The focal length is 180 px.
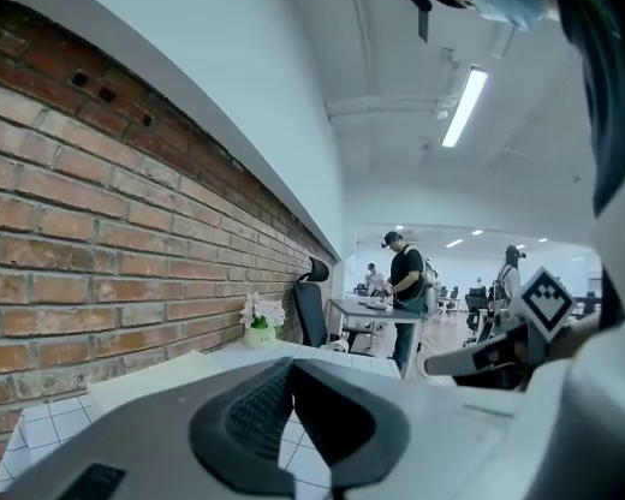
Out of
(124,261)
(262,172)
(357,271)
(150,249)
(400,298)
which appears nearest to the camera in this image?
(124,261)

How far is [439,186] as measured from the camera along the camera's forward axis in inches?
112.20

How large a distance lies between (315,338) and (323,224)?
3.052 ft

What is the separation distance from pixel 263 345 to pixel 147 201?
60.1 centimetres

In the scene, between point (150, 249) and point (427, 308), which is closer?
point (150, 249)

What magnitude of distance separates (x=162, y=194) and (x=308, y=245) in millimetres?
1320

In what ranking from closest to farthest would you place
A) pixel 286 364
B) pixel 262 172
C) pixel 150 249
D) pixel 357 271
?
1. pixel 286 364
2. pixel 150 249
3. pixel 262 172
4. pixel 357 271

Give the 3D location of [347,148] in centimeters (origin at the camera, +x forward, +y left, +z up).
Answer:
(273.5, -58.3, 160.4)

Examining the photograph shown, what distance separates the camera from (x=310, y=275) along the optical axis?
119.1cm

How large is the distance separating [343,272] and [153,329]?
301.9 centimetres

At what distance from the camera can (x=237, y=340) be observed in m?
0.625

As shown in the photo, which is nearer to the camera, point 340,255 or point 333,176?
point 333,176

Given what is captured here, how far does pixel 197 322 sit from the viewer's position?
1.508 ft

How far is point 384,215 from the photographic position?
3074mm

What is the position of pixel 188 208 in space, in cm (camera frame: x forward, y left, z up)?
(44.4, 34.9, 12.8)

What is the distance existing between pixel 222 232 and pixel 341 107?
201.3 centimetres

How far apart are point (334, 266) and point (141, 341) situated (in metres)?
3.032

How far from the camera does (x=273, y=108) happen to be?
0.641m

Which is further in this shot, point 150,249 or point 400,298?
point 400,298

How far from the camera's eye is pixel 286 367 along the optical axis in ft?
0.304

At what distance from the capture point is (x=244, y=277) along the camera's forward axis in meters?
0.712

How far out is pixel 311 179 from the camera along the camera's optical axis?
118.6 cm

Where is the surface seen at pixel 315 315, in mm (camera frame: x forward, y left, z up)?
(1282, -29, -481)
